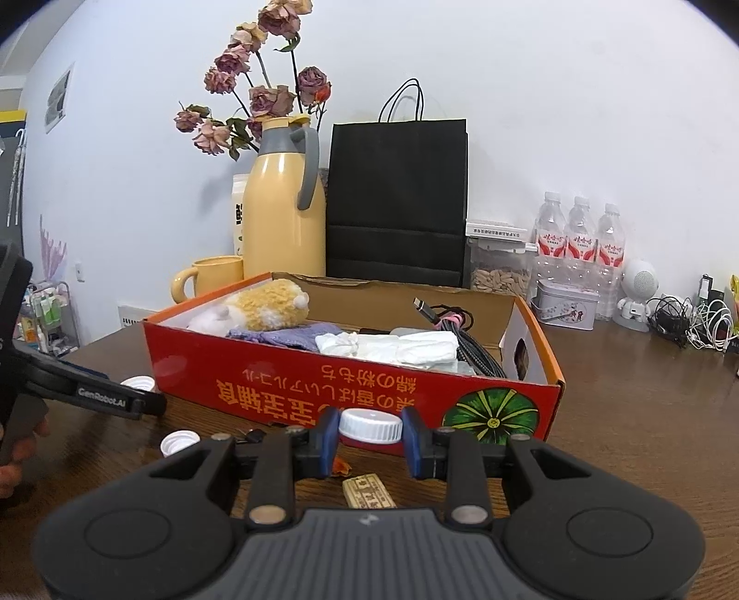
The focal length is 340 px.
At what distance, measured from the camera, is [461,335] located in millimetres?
327

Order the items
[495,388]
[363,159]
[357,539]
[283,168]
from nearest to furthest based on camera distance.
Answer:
1. [357,539]
2. [495,388]
3. [283,168]
4. [363,159]

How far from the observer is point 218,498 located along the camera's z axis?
67 mm

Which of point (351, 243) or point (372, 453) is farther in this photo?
point (351, 243)

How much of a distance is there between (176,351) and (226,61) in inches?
20.21

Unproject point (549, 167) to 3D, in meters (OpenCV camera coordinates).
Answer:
(0.346, -0.321, 0.544)

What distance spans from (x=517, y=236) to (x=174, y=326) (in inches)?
18.51

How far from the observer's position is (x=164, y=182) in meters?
0.840

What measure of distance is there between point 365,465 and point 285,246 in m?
0.379

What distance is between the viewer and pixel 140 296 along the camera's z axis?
3.362 ft

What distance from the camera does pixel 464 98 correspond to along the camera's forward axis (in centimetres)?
54.8

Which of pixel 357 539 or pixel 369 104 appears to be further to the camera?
pixel 369 104

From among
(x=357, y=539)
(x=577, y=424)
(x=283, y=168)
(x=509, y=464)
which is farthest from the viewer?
(x=283, y=168)

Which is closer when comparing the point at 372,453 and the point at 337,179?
the point at 372,453

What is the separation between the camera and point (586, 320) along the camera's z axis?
493 millimetres

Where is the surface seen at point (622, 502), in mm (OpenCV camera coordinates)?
(51, 34, 49)

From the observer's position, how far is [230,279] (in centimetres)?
53.4

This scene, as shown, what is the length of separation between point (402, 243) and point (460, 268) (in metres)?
0.109

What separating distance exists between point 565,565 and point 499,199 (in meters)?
0.674

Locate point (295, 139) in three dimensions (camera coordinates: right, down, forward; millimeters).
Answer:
(-116, -298, 461)

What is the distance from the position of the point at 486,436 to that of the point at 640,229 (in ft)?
2.075

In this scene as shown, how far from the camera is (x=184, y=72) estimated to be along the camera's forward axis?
2.285ft

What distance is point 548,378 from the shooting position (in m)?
0.198
